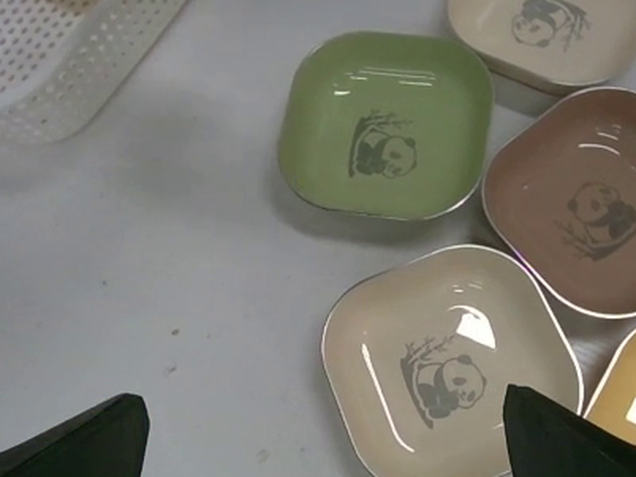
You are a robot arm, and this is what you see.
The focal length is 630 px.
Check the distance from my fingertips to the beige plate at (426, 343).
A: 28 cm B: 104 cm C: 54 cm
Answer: A
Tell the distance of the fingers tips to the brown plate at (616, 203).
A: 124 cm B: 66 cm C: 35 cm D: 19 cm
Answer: C
